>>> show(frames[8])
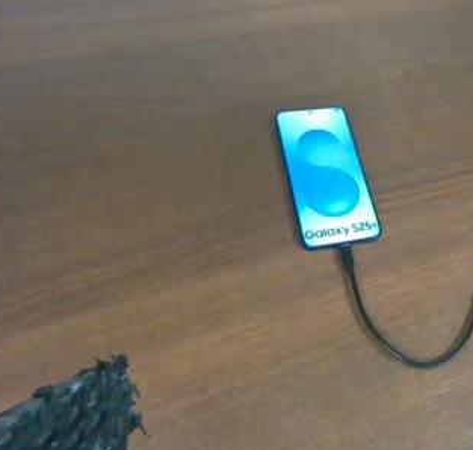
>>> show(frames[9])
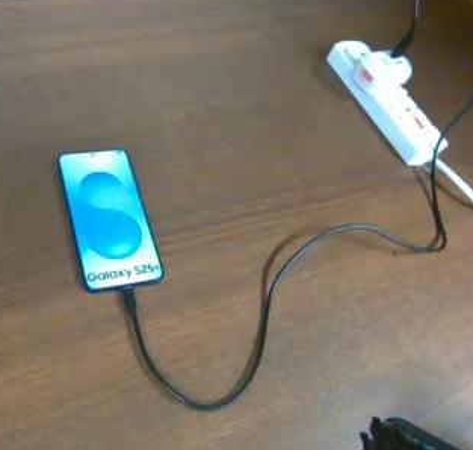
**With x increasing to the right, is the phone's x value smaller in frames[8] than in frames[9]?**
no

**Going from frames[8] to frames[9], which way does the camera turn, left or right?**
right

